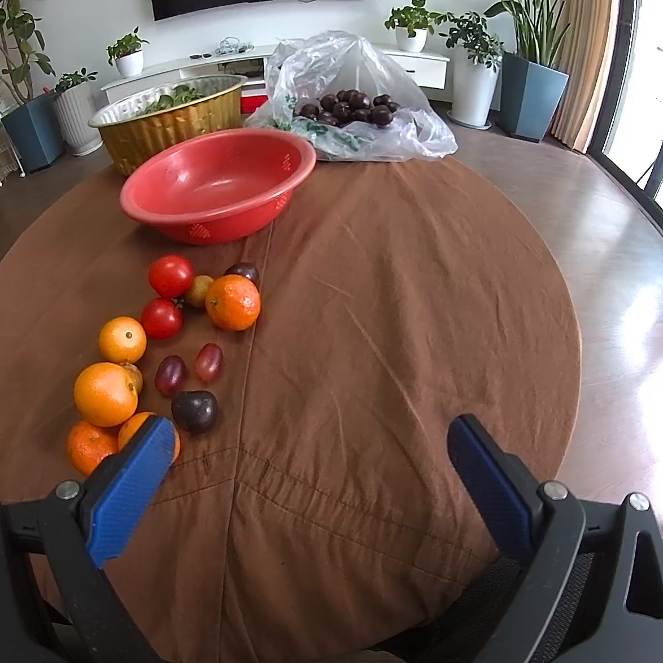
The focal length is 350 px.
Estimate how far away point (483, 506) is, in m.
0.08
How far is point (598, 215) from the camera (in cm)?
119.0
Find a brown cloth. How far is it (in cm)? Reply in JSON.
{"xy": [316, 526], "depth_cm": 16.3}
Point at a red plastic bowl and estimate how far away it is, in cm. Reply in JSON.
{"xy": [216, 187], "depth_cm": 37.1}
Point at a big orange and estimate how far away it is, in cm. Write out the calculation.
Location: (231, 297)
Edges: (232, 274), (232, 330)
Size in the image = 330 - 274 = 56 px
Actual size ≈ 3.8 cm
Depth = focal length × actual size / size in the image = 350 × 3.8 / 56 = 23.8 cm
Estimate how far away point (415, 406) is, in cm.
20.6
